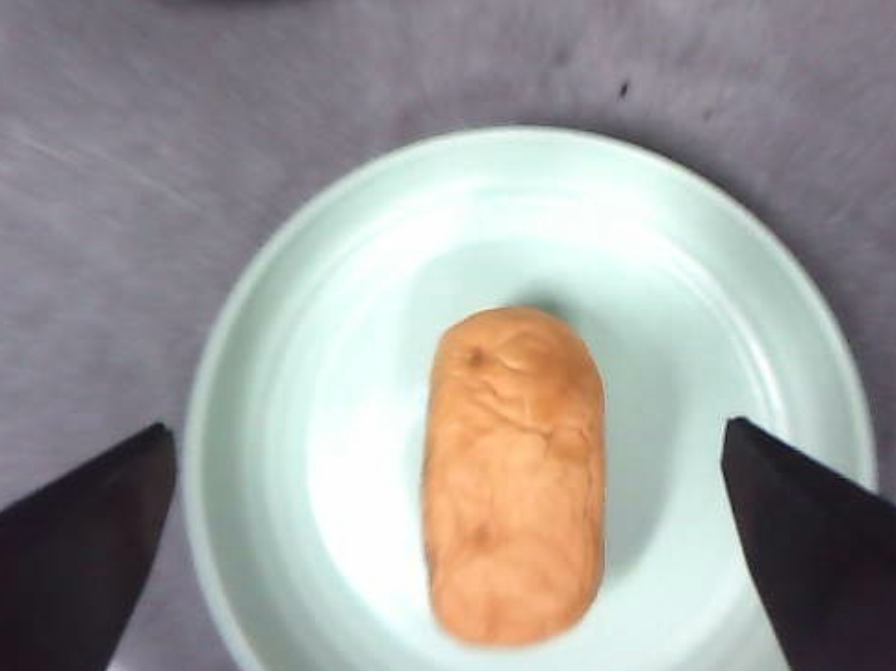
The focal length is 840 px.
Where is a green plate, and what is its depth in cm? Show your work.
Pixel: (704, 323)
Edge pixels: (190, 411), (865, 411)
Apparent span = 865 - 190 = 675 px
Real span ~ 19.9 cm
Distance from the camera = focal length * real span / apparent span = 840 * 19.9 / 675 = 24.8 cm
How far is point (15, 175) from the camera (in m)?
0.317
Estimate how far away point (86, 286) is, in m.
0.305
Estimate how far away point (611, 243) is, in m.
0.266
